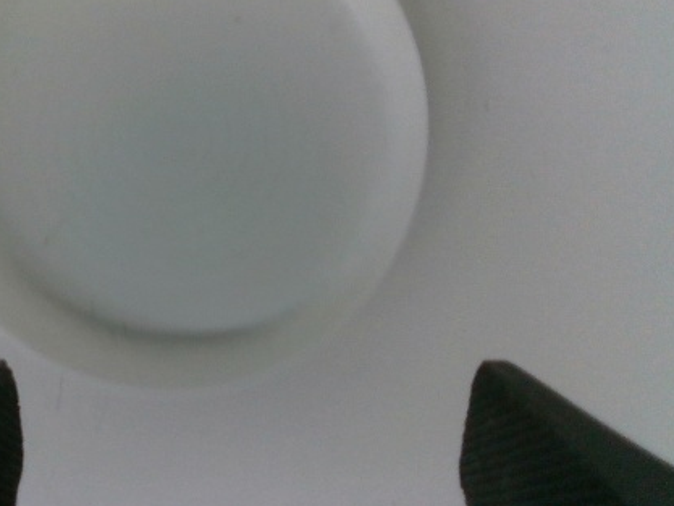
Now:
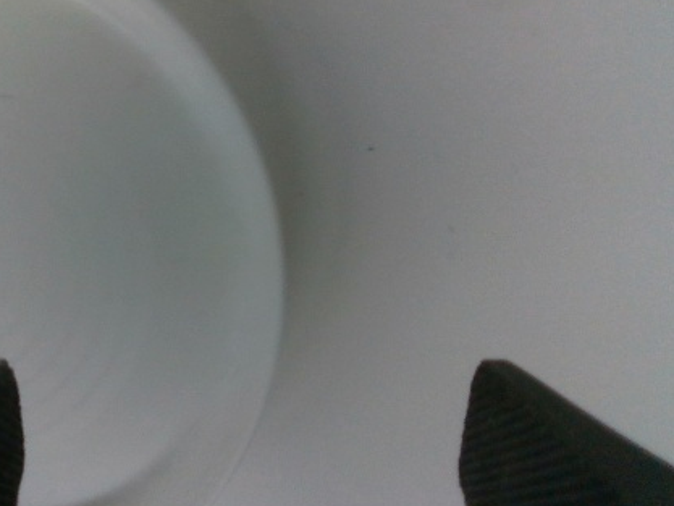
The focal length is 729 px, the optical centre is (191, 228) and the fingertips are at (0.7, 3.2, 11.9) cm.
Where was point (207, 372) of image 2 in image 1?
[330, 259]
